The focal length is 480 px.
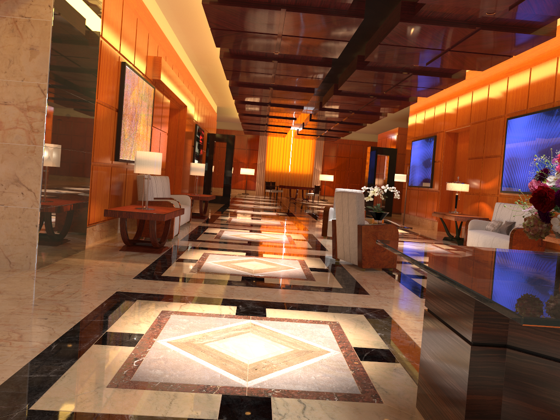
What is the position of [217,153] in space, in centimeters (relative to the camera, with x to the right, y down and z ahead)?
(-370, -218, 2887)

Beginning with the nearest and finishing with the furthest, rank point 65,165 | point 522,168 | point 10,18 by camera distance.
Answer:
1. point 10,18
2. point 65,165
3. point 522,168

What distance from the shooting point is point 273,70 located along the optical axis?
1011cm

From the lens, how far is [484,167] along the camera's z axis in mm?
10338

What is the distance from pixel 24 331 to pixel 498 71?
9.99 m

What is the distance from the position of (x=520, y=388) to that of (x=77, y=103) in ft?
16.5

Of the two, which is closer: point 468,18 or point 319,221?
point 468,18

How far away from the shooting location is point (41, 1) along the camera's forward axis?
4.59 metres

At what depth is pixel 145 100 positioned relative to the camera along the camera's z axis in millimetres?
8440

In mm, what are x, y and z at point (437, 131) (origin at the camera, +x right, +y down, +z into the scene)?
(4318, -1623, 13309)

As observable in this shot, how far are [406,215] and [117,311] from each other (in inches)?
518

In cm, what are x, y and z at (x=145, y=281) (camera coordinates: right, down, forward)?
(-127, 85, 456)

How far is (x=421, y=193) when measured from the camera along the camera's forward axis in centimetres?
1416

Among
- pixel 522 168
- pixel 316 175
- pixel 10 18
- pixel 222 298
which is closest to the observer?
pixel 222 298

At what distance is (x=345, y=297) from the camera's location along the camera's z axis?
4.55 m

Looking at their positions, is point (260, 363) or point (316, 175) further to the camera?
point (316, 175)

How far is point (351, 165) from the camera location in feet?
95.9

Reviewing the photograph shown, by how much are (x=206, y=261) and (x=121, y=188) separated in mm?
2519

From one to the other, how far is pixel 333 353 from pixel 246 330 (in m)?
0.64

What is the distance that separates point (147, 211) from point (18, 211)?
1.54 metres

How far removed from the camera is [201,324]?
340 centimetres

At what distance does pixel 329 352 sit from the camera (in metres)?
3.04

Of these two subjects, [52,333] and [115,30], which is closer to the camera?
[52,333]
